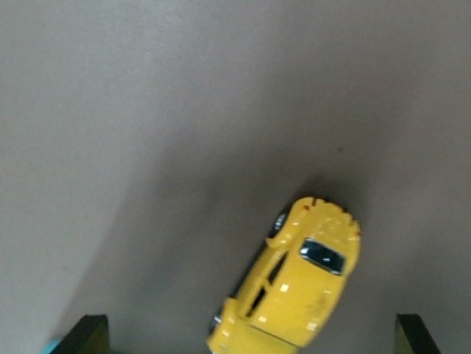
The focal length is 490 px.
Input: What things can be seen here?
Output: A yellow toy car, a plain grey surface, two dark gripper tips and a bit of blue at the bottom edge.
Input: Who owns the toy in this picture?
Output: The photo can't tell me that.
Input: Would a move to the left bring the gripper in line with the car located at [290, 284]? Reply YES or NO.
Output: NO
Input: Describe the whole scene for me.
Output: A yellow toy car lies on a plain grey surface, seen from above and cut off by the bottom edge of the photo. Dark tips, probably the gripper's, show at the bottom left and bottom right. A soft shadow falls across the surface.
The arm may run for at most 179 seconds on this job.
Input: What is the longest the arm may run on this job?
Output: 179 seconds
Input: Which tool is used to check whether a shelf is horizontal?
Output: A spirit level
